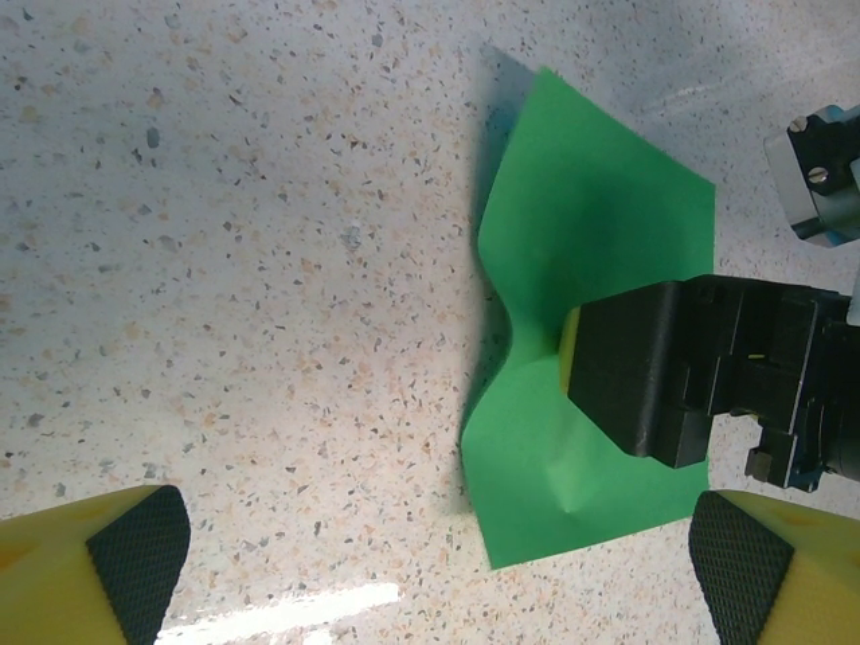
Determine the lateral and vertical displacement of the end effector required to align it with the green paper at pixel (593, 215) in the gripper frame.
7.0 cm to the right and 0.8 cm up
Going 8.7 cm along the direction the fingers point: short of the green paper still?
yes
